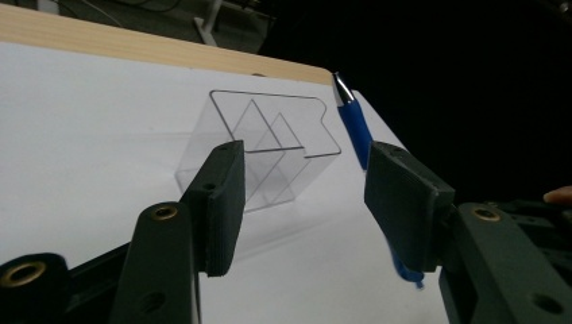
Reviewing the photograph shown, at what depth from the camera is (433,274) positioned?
0.38m

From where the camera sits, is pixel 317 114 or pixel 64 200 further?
pixel 317 114

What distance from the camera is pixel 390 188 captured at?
94mm

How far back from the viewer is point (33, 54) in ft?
0.93

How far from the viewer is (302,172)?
0.891ft

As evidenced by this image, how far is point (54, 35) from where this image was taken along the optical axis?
336mm

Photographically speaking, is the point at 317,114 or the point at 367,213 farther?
the point at 367,213

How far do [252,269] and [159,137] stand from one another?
0.526 feet

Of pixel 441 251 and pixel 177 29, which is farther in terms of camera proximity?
pixel 177 29

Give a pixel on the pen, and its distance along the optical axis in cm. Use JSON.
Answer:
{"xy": [354, 126], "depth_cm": 15.5}

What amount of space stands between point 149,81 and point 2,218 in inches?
7.84

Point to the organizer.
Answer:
(263, 145)

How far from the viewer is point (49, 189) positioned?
0.21 m

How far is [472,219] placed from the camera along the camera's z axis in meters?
0.07

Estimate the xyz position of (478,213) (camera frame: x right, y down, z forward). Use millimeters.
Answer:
(47, 13, 71)

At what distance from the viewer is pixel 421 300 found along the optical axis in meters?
0.34

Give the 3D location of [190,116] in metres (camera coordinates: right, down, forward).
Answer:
(-0.110, -0.053, 0.338)

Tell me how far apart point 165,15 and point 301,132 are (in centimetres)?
168.5

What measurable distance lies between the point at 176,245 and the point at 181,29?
1.82m
